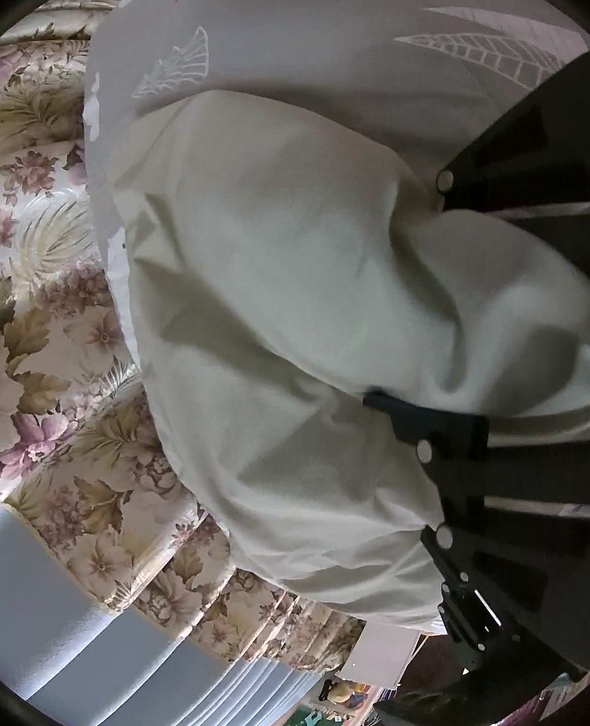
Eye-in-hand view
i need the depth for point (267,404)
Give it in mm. Approximately 116 millimeters
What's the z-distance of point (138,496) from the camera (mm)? Approximately 344 millimeters
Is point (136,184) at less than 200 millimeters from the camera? Yes
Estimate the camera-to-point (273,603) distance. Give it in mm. Approximately 534 millimeters
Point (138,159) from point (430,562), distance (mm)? Approximately 314 millimeters
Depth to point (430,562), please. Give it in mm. Approximately 166 millimeters
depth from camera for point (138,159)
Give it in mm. Approximately 97 millimeters
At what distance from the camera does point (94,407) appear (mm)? Approximately 297 millimeters
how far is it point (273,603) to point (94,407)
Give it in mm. Approximately 619 millimeters
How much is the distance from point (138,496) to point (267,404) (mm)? Approximately 360 millimeters
